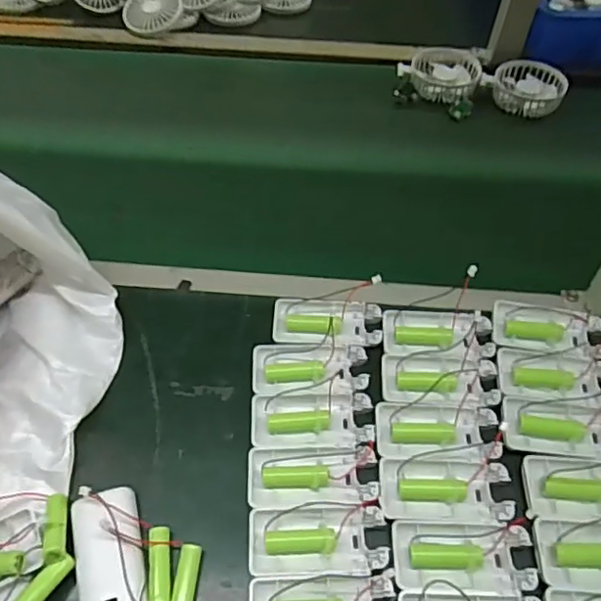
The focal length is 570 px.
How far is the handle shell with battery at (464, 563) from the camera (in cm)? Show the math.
Endpoints: (394, 565), (537, 569)
Physical span ≈ 9.8 cm
Span in pixels = √((537 − 394)² + (569 − 565)²) = 143 px
Depth = focal length × physical span / span in pixels = 570 × 9.8 / 143 = 39.1 cm
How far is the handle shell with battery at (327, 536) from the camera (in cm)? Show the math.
Endpoints: (248, 552), (389, 548)
Physical span ≈ 9.8 cm
Span in pixels = √((389 − 248)² + (552 − 548)²) = 141 px
Depth = focal length × physical span / span in pixels = 570 × 9.8 / 141 = 39.6 cm
